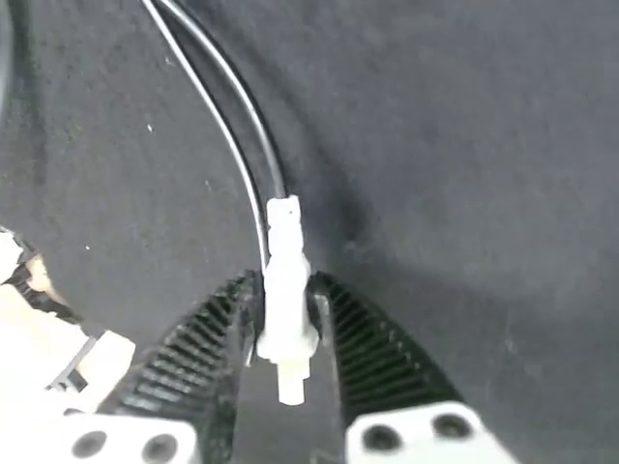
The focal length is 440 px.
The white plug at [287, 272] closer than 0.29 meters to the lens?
yep
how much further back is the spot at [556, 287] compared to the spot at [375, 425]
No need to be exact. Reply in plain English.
The spot at [556, 287] is farther by 0.05 meters.
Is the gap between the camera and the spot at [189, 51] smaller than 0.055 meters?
nope
